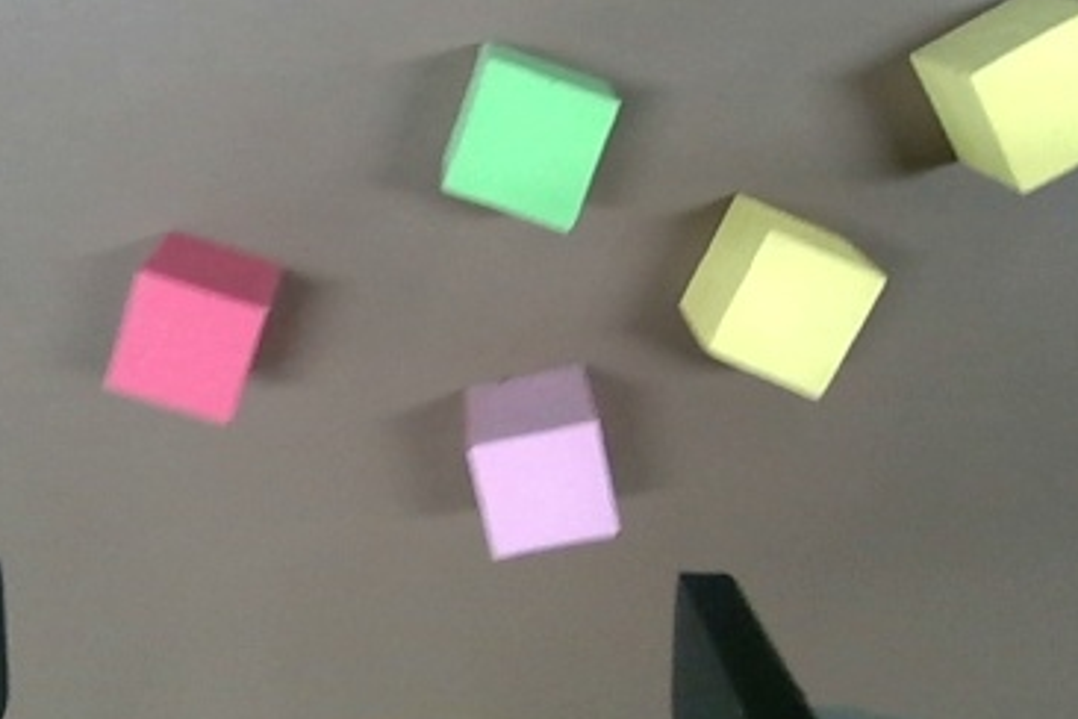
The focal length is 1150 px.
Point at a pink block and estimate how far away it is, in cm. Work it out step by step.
Position in the image: (198, 310)
Edges: (165, 408), (218, 245)
Apparent size = √((218 - 165)² + (408 - 245)²) = 171 px
True size ≈ 8.0 cm
Depth = focal length × true size / apparent size = 1150 × 8.0 / 171 = 53.8 cm
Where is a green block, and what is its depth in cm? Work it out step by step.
Position in the image: (531, 134)
Edges: (461, 115), (598, 161)
Apparent size = √((598 - 461)² + (161 - 115)²) = 145 px
True size ≈ 6.2 cm
Depth = focal length × true size / apparent size = 1150 × 6.2 / 145 = 49.2 cm
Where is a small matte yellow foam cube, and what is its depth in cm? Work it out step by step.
Position in the image: (779, 296)
Edges: (704, 260), (854, 335)
Apparent size = √((854 - 704)² + (335 - 260)²) = 168 px
True size ≈ 7.5 cm
Depth = focal length × true size / apparent size = 1150 × 7.5 / 168 = 51.3 cm
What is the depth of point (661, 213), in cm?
55.6
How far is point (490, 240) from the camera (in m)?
0.56
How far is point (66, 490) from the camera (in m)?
0.60
